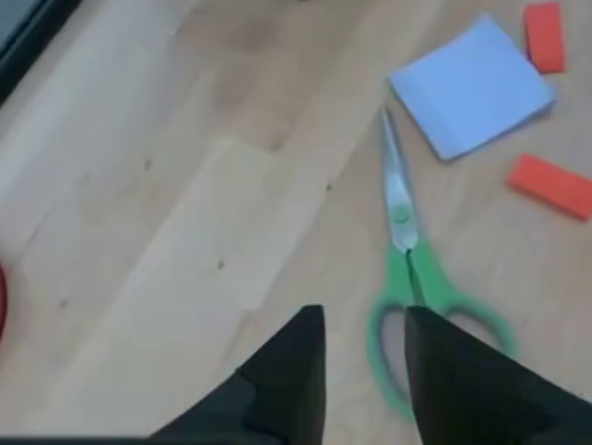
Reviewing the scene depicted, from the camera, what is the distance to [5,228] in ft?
1.321

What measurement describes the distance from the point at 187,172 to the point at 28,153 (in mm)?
146

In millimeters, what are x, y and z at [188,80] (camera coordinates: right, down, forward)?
(-81, -107, 406)

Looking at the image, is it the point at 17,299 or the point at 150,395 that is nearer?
the point at 150,395

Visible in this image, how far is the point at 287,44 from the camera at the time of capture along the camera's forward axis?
15.40 inches

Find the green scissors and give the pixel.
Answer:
(412,294)

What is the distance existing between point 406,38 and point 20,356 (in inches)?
13.40

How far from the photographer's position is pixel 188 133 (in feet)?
1.267

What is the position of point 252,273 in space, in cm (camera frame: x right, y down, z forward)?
(-2.7, 3.2, 33.1)

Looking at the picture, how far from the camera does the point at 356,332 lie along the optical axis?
11.75 inches

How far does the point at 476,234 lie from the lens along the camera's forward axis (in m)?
0.300

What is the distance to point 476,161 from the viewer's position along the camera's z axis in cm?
31.6

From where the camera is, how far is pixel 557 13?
333 millimetres

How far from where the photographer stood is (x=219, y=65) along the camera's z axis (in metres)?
0.402

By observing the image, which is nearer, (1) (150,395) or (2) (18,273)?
(1) (150,395)

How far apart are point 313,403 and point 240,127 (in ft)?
1.022

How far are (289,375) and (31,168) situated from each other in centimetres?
40.6

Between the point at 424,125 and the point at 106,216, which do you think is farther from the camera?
the point at 106,216
